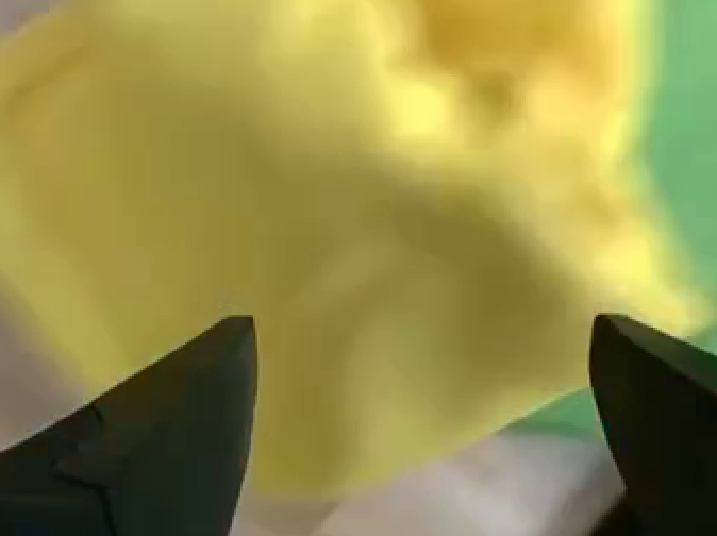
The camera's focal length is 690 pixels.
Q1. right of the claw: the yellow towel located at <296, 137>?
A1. No.

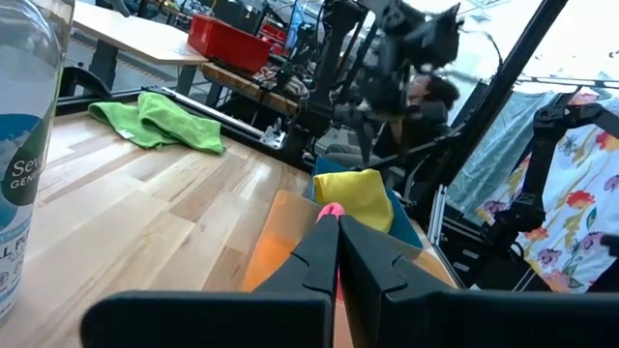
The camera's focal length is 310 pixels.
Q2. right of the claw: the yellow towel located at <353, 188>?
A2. Yes.

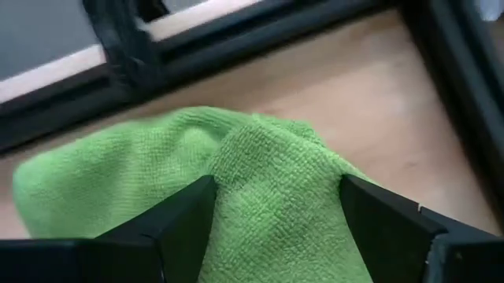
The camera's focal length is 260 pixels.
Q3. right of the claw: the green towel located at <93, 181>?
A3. No.

